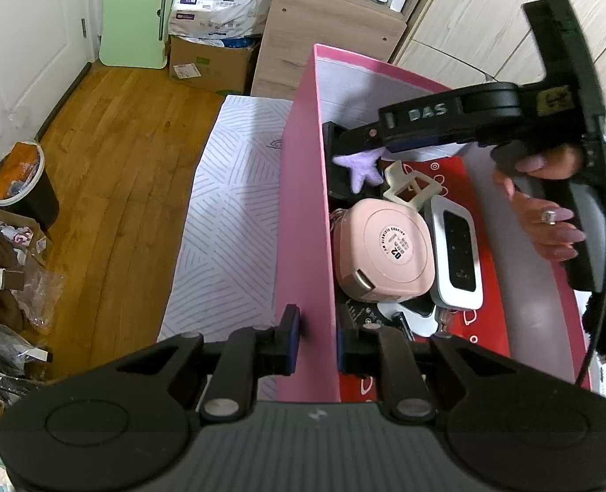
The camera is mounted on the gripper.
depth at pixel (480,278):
25.1 cm
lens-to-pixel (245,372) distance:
7.4 cm
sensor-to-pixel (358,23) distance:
88.0 cm
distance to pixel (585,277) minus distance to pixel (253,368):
5.9 cm
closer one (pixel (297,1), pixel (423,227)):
Pixel (423,227)
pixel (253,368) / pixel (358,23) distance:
111.7 cm
